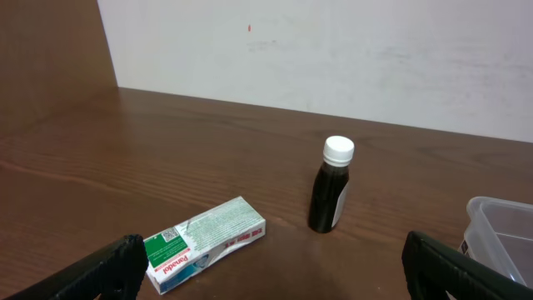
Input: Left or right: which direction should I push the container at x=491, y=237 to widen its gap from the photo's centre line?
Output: right
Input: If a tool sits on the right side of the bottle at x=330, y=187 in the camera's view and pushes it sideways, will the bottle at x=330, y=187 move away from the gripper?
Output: no
